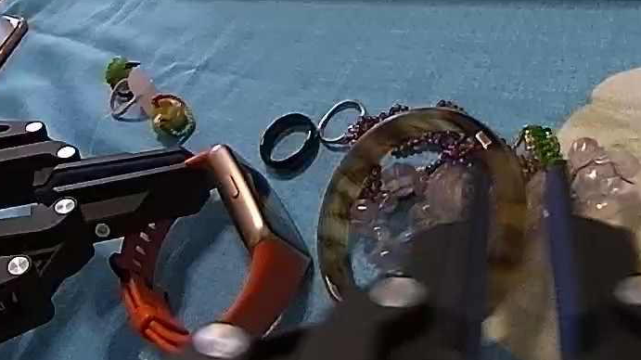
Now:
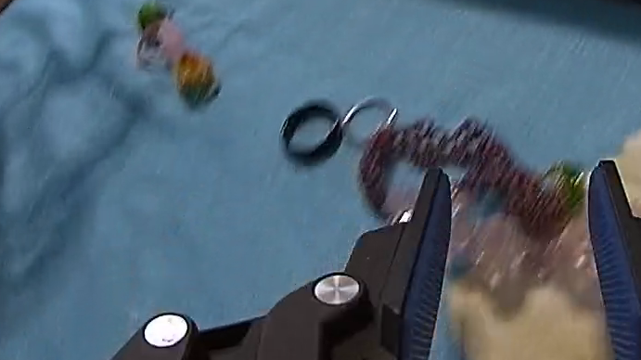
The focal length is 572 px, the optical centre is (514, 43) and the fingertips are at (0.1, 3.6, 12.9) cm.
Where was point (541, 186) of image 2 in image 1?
[516, 150]
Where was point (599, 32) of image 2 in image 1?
out of view
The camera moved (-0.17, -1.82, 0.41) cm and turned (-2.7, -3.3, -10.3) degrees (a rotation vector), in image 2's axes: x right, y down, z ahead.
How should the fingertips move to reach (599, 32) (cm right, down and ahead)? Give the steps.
Match in image 1: out of view, so can't triangulate
Depth by eye ≈ 19.7 cm
Right of the camera = (x - centre x) * depth / focal length = (599 - 514) * 19.7 / 572 = 2.9 cm
Down from the camera = (y - centre y) * depth / focal length = (32 - 43) * 19.7 / 572 = -0.4 cm
Offset = (right, down, depth) - fingertips = (2.9, -0.4, 19.7) - (0.1, 3.6, 12.9) = (2.8, -4.0, 6.8) cm
Between the fingers? no
